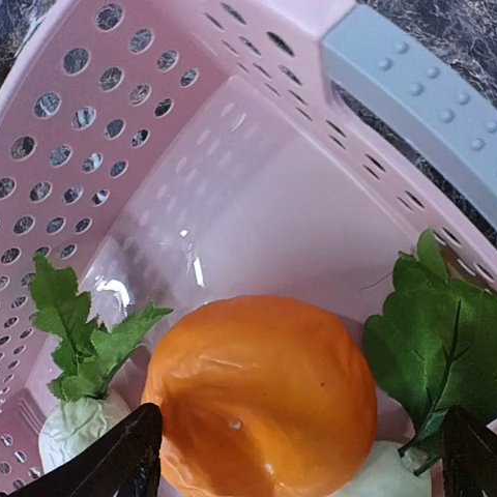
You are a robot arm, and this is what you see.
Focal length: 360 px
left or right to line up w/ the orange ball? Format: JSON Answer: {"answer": "left"}
